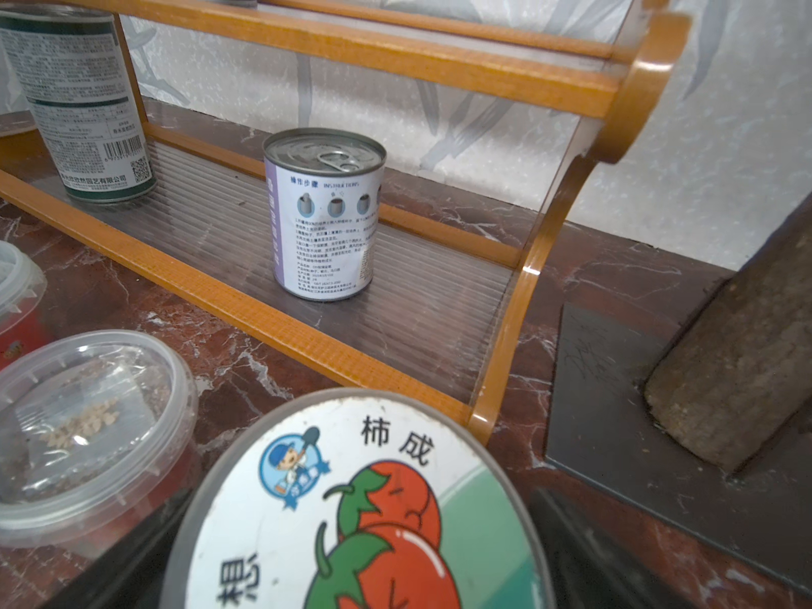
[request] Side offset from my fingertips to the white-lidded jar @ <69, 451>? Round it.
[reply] left: 10 cm
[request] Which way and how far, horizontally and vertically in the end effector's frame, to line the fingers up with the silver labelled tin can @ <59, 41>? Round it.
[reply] left: 21 cm, up: 14 cm
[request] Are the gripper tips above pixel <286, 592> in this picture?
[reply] yes
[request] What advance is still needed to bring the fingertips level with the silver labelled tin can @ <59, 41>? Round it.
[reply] 22 cm
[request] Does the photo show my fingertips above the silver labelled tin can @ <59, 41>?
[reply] no
